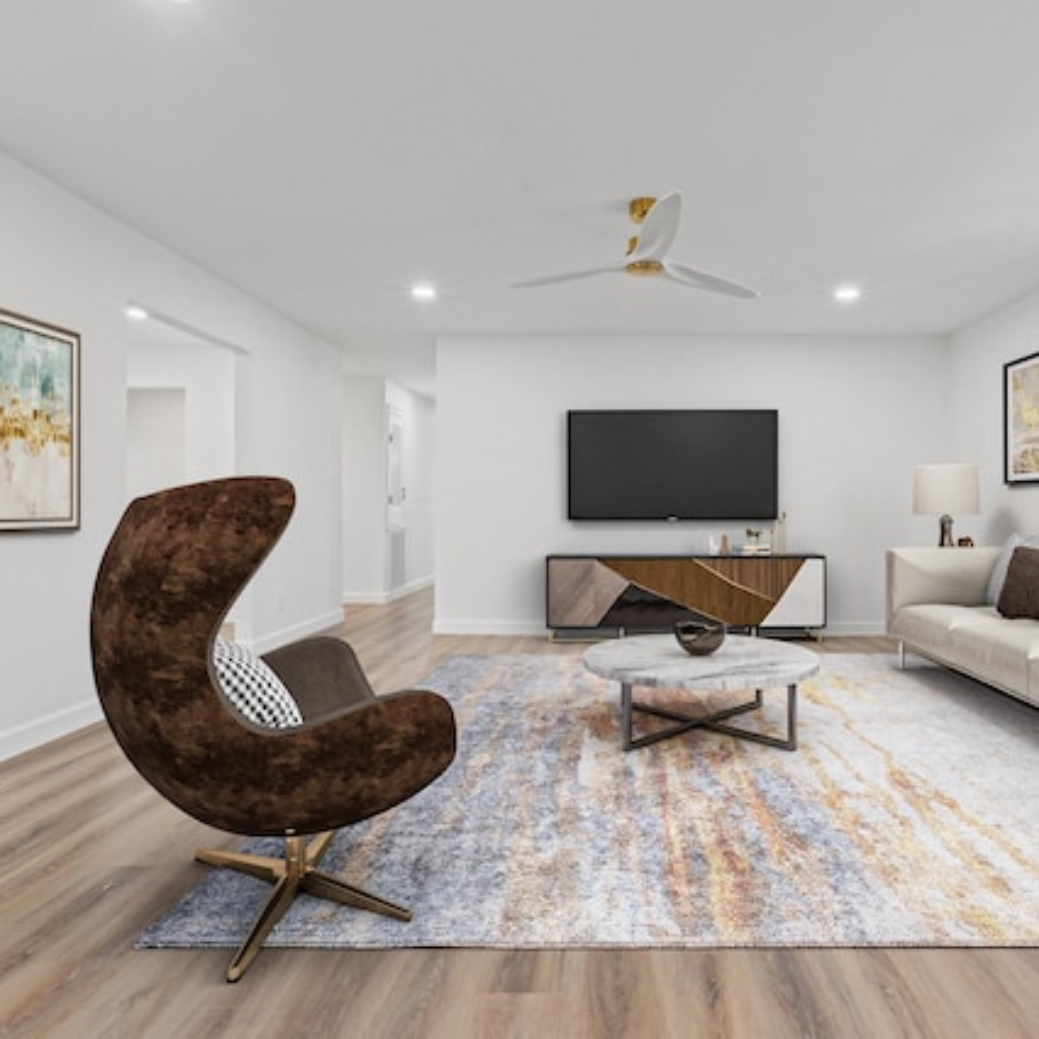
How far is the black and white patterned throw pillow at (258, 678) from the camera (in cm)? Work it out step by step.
Endpoints: (216, 639), (291, 728)
Actual size ≈ 27.1 cm
Apparent size = sqrt((291 - 216)^2 + (728 - 639)^2) = 116 px
Focal length ≈ 820 px
Distance = focal length * actual size / apparent size = 820 * 27.1 / 116 = 191.6 cm
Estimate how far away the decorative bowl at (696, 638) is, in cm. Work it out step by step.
Endpoints: (673, 634), (726, 634)
Actual size ≈ 22.9 cm
Apparent size = 726 - 673 = 53 px
Distance = focal length * actual size / apparent size = 820 * 22.9 / 53 = 354.3 cm
